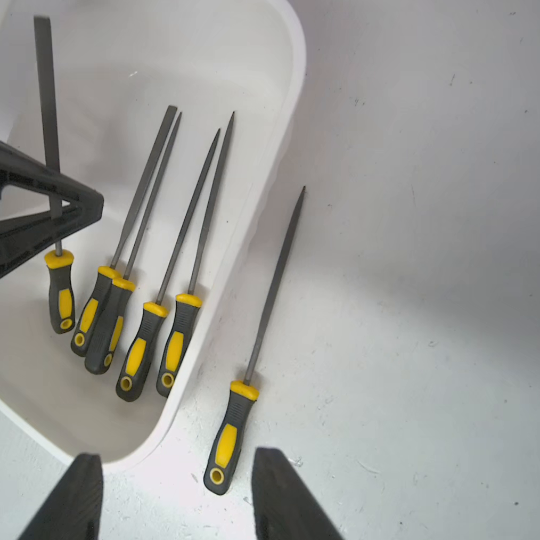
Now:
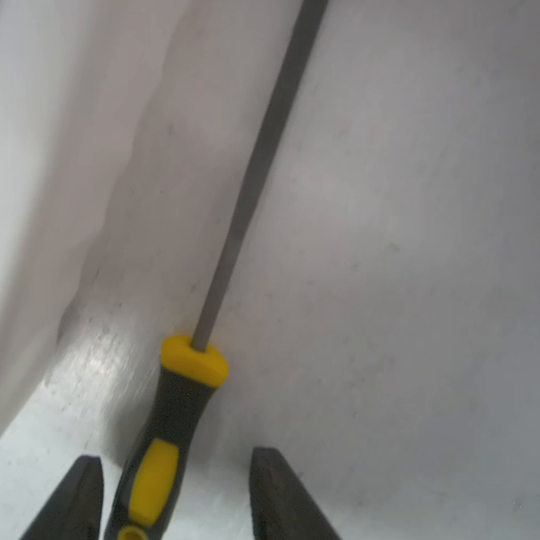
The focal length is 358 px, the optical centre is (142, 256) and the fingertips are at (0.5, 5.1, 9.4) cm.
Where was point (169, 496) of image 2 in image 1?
[232, 452]
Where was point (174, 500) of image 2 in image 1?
[236, 455]
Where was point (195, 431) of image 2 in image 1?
[246, 421]
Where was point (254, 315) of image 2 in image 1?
[272, 372]
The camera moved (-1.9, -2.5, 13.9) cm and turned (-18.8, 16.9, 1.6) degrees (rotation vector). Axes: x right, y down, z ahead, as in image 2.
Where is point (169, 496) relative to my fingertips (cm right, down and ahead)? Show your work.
Match in image 1: (232, 452)
Lens distortion: small
Without the rotation = (232, 452) rotated by (18.8, -16.9, -1.6) degrees = (123, 314)
Shift in y = 314 - 496 = -182 px
Pixels from centre = 314 - 256 = 58 px
Depth = (focal length × move down - pixels from centre × move ahead) / shift = (358 × (-2.5) - 58 × 13.9) / (-182) = (-895 - 806.2) / (-182) = -1701.2 / (-182) = 9.3 cm
Right of the camera ≈ 0.7 cm
Down from the camera ≈ 5.8 cm
From the fingertips = (right, down, depth) - fingertips = (0.7, 5.8, 9.3) - (0.5, 5.1, 9.4) = (0.2, 0.7, -0.1) cm
Between the fingers? yes
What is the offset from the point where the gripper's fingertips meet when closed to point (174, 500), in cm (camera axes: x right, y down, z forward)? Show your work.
Match in image 1: (236, 455)
Lens distortion: small
Without the rotation = (236, 455) rotated by (18.8, -16.9, -1.6) degrees = (126, 316)
Shift in y = 316 - 500 = -184 px
Pixels from centre = 316 - 256 = 60 px
Depth = (focal length × move down - pixels from centre × move ahead) / shift = (358 × (-2.5) - 60 × 13.9) / (-184) = (-895 - 834) / (-184) = -1729 / (-184) = 9.4 cm
Right of the camera ≈ 0.8 cm
Down from the camera ≈ 6.0 cm
From the fingertips = (right, down, depth) - fingertips = (0.8, 6.0, 9.4) - (0.5, 5.1, 9.4) = (0.3, 0.9, 0.0) cm
Between the fingers? yes
